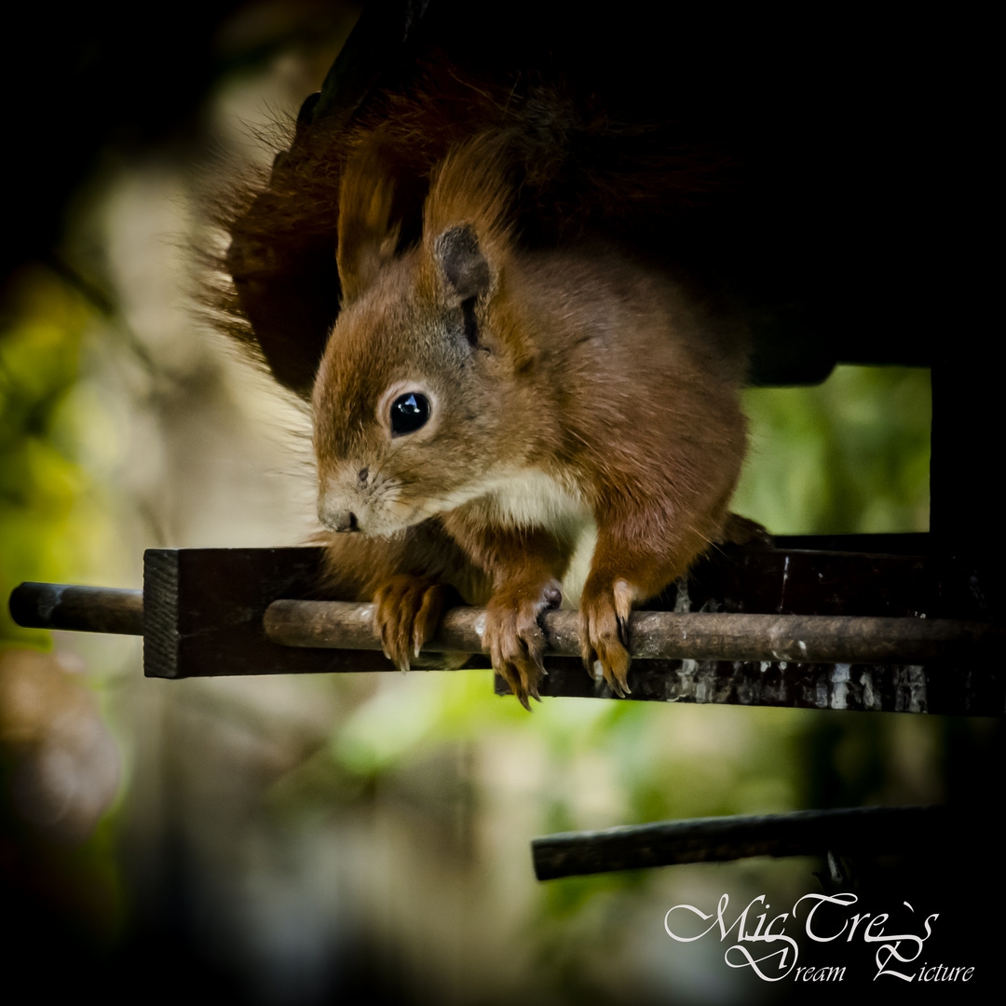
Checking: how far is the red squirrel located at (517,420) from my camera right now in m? Around 0.366 m.
